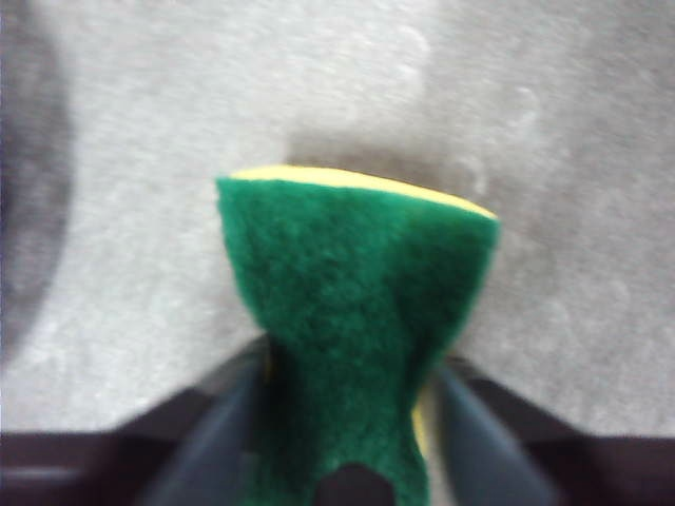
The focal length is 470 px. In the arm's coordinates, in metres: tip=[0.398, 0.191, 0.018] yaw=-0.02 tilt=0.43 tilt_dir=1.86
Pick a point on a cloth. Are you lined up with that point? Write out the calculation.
Cloth: at (358, 316)
Going straight down, the gripper lands at: (345, 343)
Error right in the picture ≈ 0.007 m
Error up in the picture ≈ 0.010 m
Picture right, in the arm's axes = (cos(yaw), sin(yaw)) = (cos(-0.02), sin(-0.02)) = (1.000, -0.020)
Picture up, in the arm's axes = (-sin(yaw), cos(yaw)) = (0.020, 1.000)
Move = error right × picture right + error up × picture up = 0.007 × (1.000, -0.020) + 0.010 × (0.020, 1.000) = (0.007, 0.010) m
Target = tip + move = (0.398, 0.191) + (0.007, 0.010) = (0.405, 0.201) m
Length of the move = √(0.007² + 0.010²) = 0.012 m
Lined up (within 0.02 m)? 0.012 < 0.02, so yes
